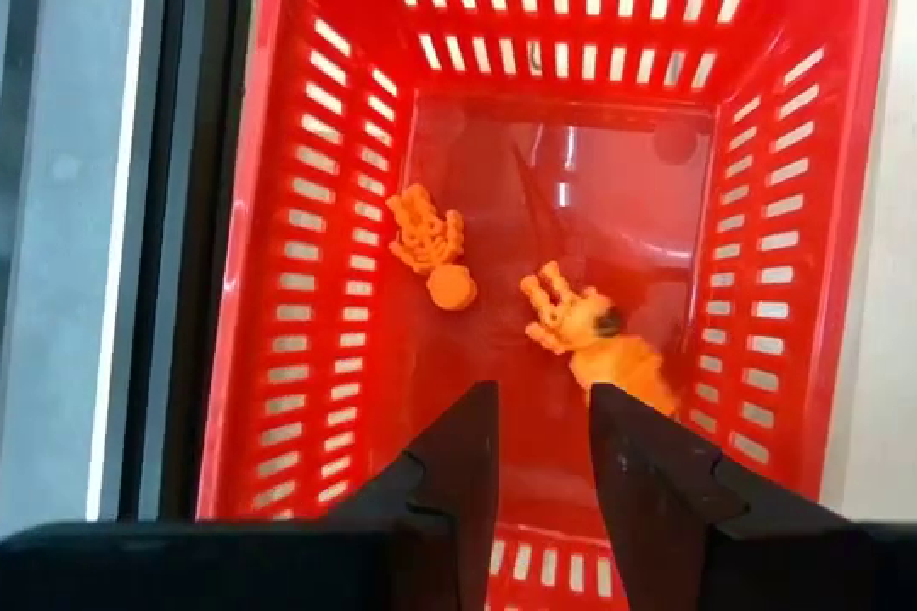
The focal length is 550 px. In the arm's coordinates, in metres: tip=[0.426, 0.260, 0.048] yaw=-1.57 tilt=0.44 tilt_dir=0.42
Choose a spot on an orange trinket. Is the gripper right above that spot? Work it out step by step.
Orange trinket: pixel (601, 345)
Spot straight below the gripper: (563, 387)
Error right in the image ≈ 0.011 m
Error up in the image ≈ 0.011 m
Image right, in the arm's axes = (cos(yaw), sin(yaw)) = (cos(-1.57), sin(-1.57)) = (0.001, -1.000)
Image up, in the arm's axes = (-sin(yaw), cos(yaw)) = (1.000, 0.001)
Move = error right · image right + error up · image up = 0.011 · (0.001, -1.000) + 0.011 · (1.000, 0.001) = (0.011, -0.011) m
Target = tip + move = (0.426, 0.260) + (0.011, -0.011) = (0.437, 0.249) m
Length of the move = √(0.011² + (-0.011)²) = 0.016 m
Lined up (within 0.02 m)? 0.016 < 0.02, so yes
